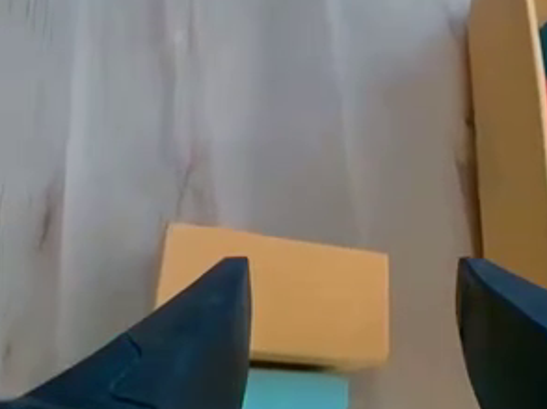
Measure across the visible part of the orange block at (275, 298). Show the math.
True size: about 3.2 cm
Edges: (265, 364), (285, 239)
Size in the image = sqrt((285 - 265)^2 + (364 - 239)^2) = 127 px
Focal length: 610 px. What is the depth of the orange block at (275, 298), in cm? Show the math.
Distance from the camera = focal length * true size / size in the image = 610 * 3.2 / 127 = 15.4 cm
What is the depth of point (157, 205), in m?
0.182
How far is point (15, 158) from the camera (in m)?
0.174
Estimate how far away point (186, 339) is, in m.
0.074
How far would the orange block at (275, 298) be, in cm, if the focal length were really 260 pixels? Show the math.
Distance from the camera = focal length * true size / size in the image = 260 * 3.2 / 127 = 6.6 cm
